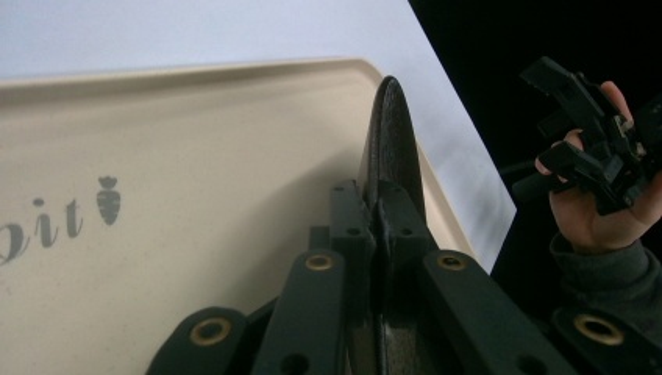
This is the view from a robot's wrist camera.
- the tray located at (180, 171) range from camera: 16 cm
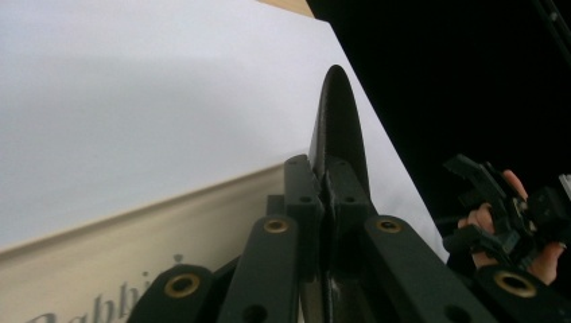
- the spot at (380, 228) range from camera: 7 cm
